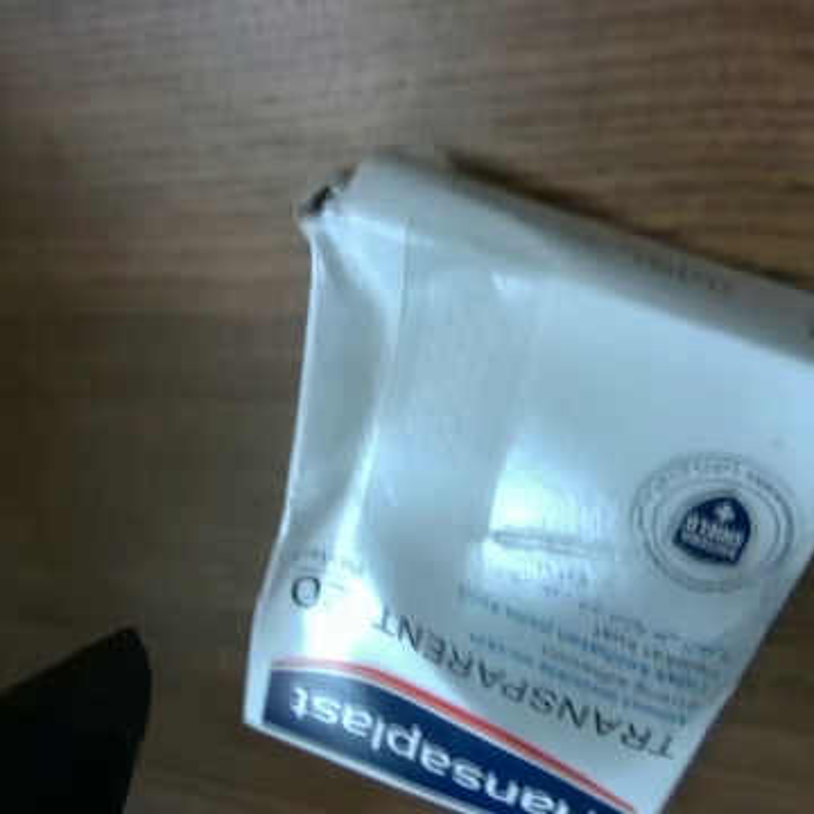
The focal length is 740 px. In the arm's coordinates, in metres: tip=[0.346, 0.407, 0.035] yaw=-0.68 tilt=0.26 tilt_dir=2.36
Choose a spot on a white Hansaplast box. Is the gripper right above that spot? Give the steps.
White Hansaplast box: at (593, 408)
Going straight down, the gripper lands at: (532, 584)
Gap right in the image: about 0.008 m
Gap up in the image: about 0.030 m
Image right, in the arm's axes = (cos(yaw), sin(yaw)) = (cos(-0.68), sin(-0.68)) = (0.778, -0.629)
Image up, in the arm's axes = (-sin(yaw), cos(yaw)) = (0.629, 0.778)
Move = gap right * image right + gap up * image up = 0.008 * (0.778, -0.629) + 0.030 * (0.629, 0.778) = (0.025, 0.018) m
Goal = tip + move = (0.346, 0.407) + (0.025, 0.018) = (0.371, 0.425) m
Distance to move = sqrt(0.025^2 + 0.018^2) = 0.031 m
Lined up (within 0.02 m)? 0.031 >= 0.02, so no
